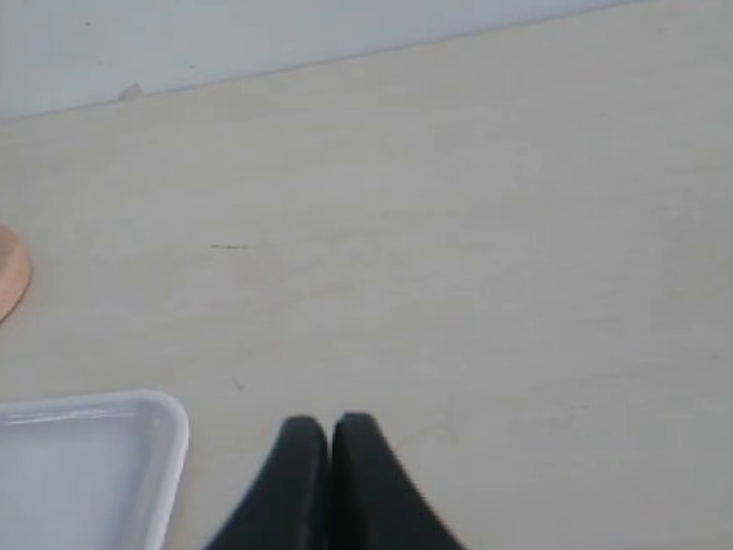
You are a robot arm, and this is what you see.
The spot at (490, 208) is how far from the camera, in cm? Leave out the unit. 47.5
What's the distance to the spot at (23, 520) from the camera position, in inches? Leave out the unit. 14.0
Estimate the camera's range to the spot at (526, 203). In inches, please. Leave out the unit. 18.6
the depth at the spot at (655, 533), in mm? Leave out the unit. 300
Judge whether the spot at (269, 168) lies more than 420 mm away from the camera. Yep
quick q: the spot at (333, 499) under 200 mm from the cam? Yep
